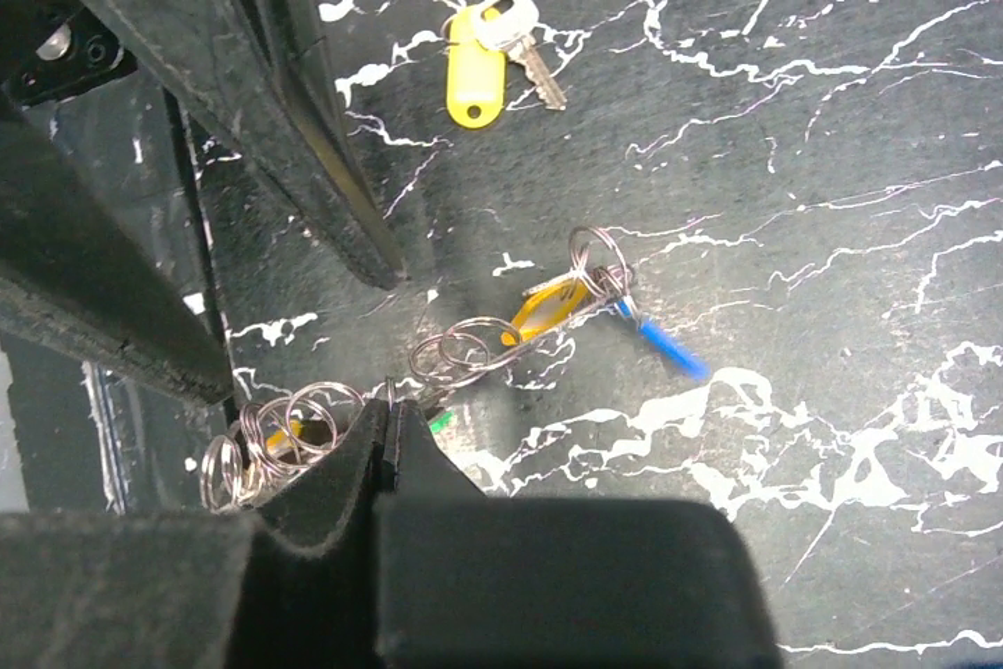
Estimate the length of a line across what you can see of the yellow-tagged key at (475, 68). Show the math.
Physical size ≈ 2.2 cm
Edges: (449, 68), (504, 70)
Size in the image = sqrt((504 - 449)^2 + (70 - 68)^2) = 55 px
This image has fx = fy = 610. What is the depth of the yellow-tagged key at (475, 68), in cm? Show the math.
Depth = focal length * physical size / size in the image = 610 * 2.2 / 55 = 24.4 cm
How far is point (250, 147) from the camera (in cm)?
8.3
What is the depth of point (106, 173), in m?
0.291
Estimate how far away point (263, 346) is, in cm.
27.0
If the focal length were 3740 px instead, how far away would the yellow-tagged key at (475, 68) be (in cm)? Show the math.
Depth = focal length * physical size / size in the image = 3740 * 2.2 / 55 = 149.6 cm
